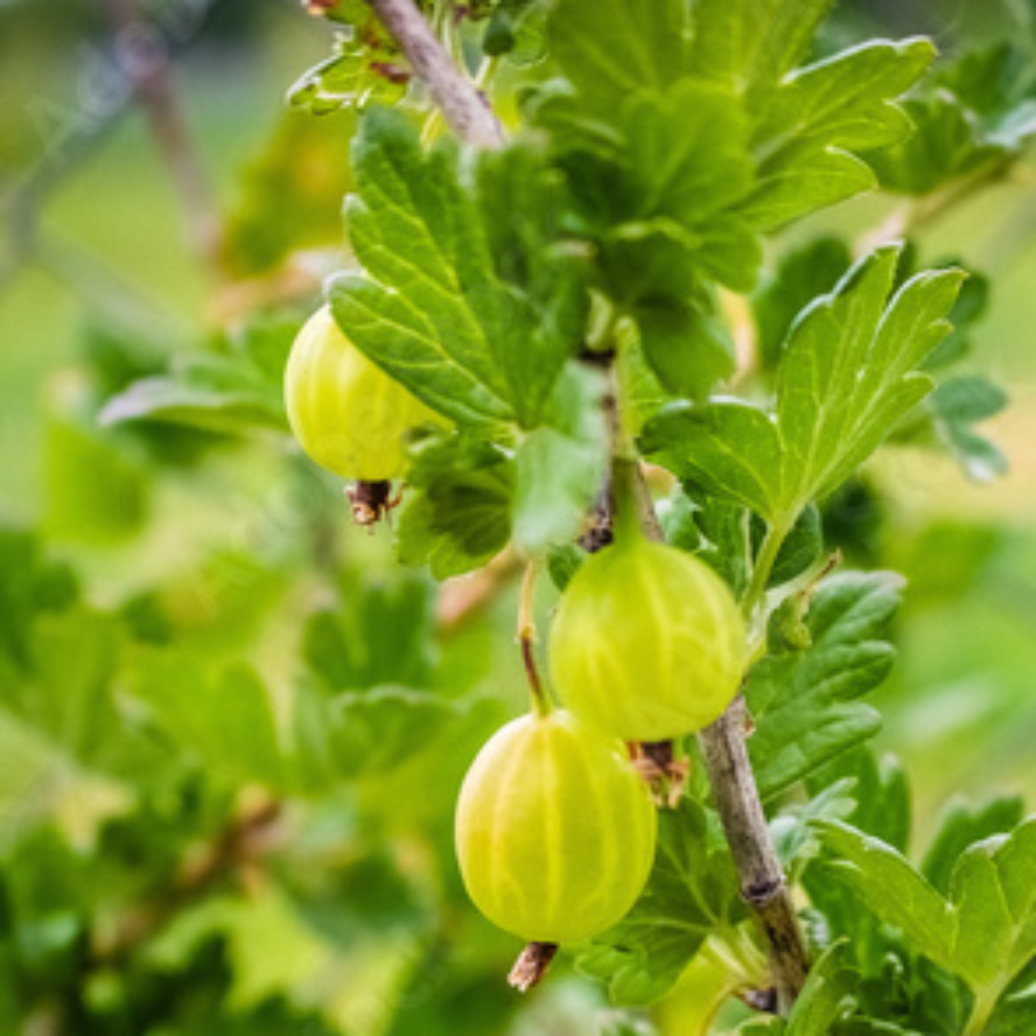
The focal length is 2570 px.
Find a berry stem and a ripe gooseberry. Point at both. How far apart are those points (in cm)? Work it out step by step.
Berry stem: pixel (530, 638), depth ≈ 21.7 cm
Ripe gooseberry: pixel (554, 831), depth ≈ 20.9 cm
Gap across the image ≈ 1.6 cm
Depth gap = 21.7 − 20.9 = 0.8 cm
Straight-line distance = √(gap across the image² + depth gap²) = √(1.6² + 0.8²) = 1.8 cm
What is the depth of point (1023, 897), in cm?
22.4
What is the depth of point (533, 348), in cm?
19.8
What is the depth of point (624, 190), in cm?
19.9
